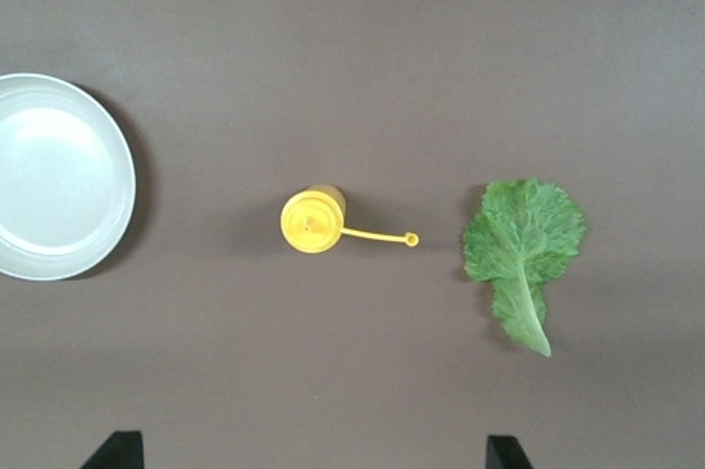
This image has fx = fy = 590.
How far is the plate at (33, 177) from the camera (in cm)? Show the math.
Real size ≈ 19.9 cm
Opposite edges: (33, 74), (33, 279)
Apparent size = 279 - 74 = 205 px
Depth = focal length · real size / apparent size = 590 · 19.9 / 205 = 57.3 cm
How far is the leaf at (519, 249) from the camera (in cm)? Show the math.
Real size ≈ 14.0 cm
Opposite edges: (499, 319), (539, 182)
Apparent size = √((539 - 499)² + (319 - 182)²) = 143 px
Depth = focal length · real size / apparent size = 590 · 14.0 / 143 = 57.8 cm
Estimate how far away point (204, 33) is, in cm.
55.8
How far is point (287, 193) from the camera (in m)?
0.581
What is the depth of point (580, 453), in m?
0.619
